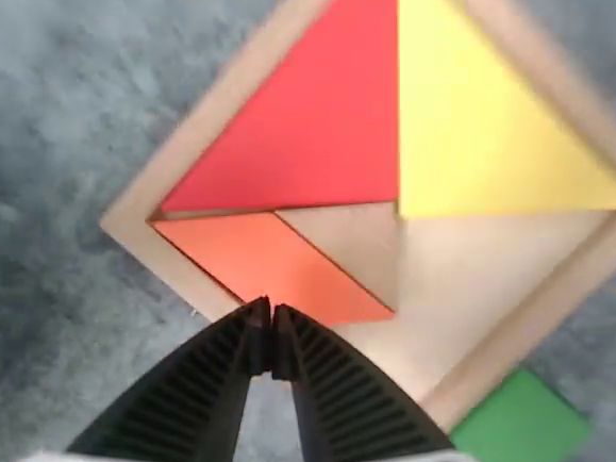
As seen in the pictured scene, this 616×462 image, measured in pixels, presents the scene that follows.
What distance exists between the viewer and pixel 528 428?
0.500 ft

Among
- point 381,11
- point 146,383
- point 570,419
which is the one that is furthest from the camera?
point 570,419

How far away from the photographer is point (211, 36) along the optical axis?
0.139 meters

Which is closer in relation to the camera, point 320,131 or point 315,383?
point 315,383

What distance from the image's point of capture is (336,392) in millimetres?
94

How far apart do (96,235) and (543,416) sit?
14.8 cm

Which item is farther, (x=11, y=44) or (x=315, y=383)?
(x=11, y=44)

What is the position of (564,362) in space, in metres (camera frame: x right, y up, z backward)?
(0.082, -0.042, -0.159)

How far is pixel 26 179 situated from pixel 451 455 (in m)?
0.136

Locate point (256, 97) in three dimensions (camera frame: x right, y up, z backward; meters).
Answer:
(-0.014, 0.037, -0.133)

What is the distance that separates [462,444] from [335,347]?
0.075 metres

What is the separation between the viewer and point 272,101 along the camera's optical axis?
133 millimetres

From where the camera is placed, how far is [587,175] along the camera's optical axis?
13.9cm

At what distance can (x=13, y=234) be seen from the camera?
14.5 cm

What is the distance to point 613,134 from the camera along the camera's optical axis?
0.139 metres

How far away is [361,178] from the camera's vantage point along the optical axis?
13.5cm

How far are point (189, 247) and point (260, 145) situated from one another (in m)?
0.036

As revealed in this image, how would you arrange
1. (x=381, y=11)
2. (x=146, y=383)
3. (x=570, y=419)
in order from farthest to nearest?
(x=570, y=419)
(x=381, y=11)
(x=146, y=383)

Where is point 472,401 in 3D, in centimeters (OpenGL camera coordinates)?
(5.0, -5.2, -15.0)

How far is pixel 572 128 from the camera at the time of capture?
5.42 inches

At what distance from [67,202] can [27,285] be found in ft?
0.096

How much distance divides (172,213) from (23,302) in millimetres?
57

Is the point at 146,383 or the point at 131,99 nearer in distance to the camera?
the point at 146,383
